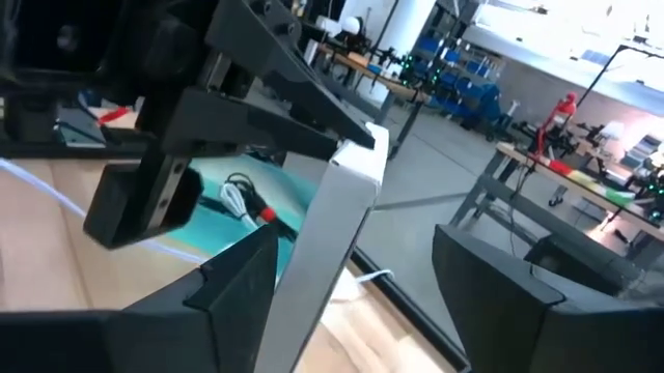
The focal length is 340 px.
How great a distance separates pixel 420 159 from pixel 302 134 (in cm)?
449.4

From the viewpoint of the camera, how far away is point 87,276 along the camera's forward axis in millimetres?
345

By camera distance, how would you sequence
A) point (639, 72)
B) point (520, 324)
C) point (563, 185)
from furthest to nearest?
point (639, 72)
point (563, 185)
point (520, 324)

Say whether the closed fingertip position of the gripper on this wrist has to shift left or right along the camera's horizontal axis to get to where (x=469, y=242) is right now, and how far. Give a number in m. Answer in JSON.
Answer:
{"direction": "right", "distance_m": 0.026}

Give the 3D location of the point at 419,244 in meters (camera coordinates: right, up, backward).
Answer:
(0.672, -0.444, -2.560)

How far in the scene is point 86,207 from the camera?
0.422 metres

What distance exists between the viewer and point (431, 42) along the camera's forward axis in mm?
4993

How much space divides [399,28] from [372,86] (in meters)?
1.174

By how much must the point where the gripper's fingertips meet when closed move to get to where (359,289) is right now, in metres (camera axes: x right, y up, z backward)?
(0.032, -0.135, -0.389)

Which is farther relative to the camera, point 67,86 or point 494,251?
point 67,86

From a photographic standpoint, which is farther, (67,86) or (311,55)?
(311,55)

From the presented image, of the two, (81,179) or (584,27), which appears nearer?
(81,179)

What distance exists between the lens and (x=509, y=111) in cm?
490.4

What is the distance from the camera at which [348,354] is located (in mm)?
391

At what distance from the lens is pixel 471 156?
4.993 m

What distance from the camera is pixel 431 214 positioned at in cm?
311.0

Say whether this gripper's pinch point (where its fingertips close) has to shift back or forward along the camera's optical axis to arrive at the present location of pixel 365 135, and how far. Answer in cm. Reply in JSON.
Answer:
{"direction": "forward", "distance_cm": 2.1}

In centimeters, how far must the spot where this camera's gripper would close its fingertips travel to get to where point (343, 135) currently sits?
4.4

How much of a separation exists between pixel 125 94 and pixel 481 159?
5394mm

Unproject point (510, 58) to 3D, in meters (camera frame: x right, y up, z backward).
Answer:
(2.566, 1.807, -4.782)

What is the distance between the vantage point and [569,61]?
13.953 feet

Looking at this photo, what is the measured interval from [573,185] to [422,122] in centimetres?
319.8

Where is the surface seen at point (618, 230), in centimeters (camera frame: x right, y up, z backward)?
(216.9, -34.1, -251.9)

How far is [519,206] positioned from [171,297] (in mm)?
3018

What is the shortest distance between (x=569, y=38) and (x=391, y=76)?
248.3 centimetres

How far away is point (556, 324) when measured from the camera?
57 millimetres

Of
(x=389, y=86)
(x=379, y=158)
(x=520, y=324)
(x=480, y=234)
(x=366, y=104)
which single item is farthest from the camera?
(x=366, y=104)
